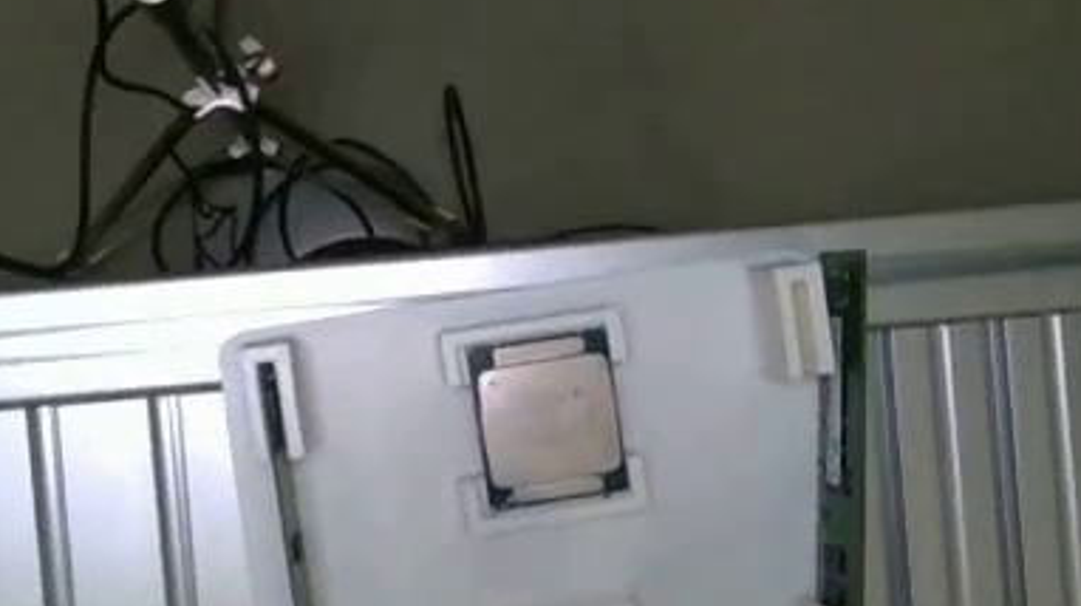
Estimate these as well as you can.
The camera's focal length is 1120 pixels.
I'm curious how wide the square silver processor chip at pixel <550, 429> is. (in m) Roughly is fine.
I'd estimate 0.04 m.
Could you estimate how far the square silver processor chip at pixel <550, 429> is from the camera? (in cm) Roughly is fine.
The camera is 35 cm from the square silver processor chip at pixel <550, 429>.
